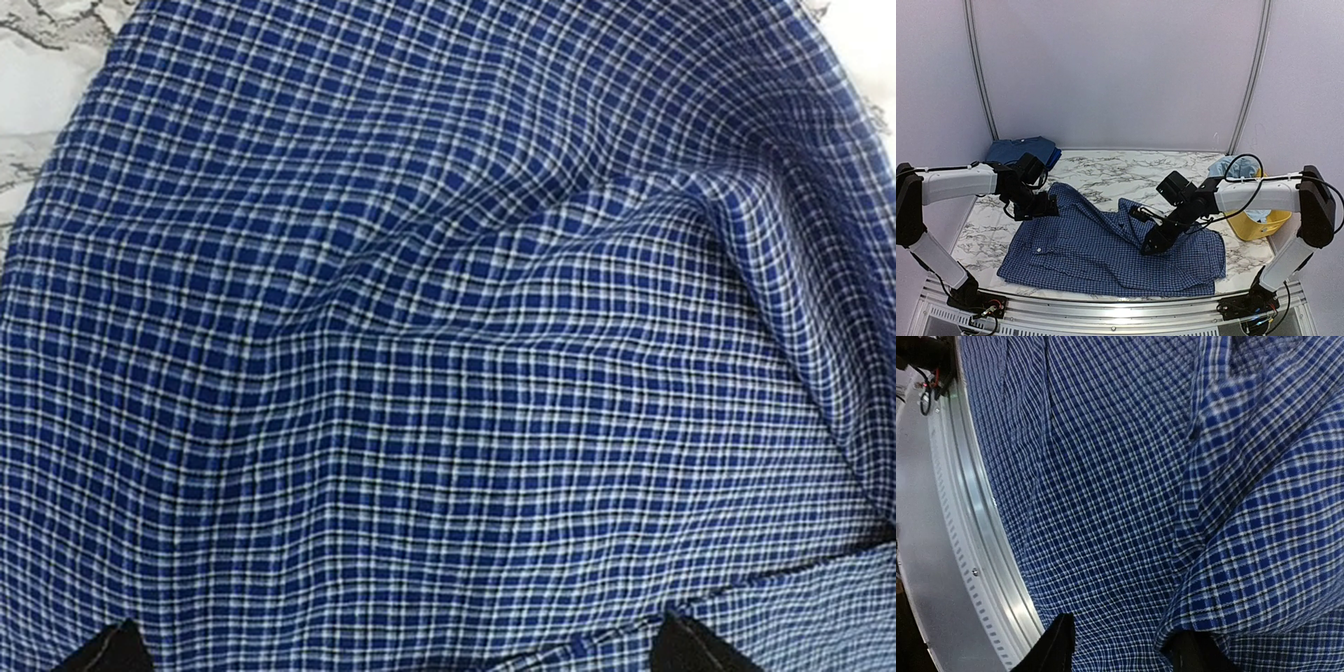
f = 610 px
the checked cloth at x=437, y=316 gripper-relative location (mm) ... right 9; up 32; forward 74
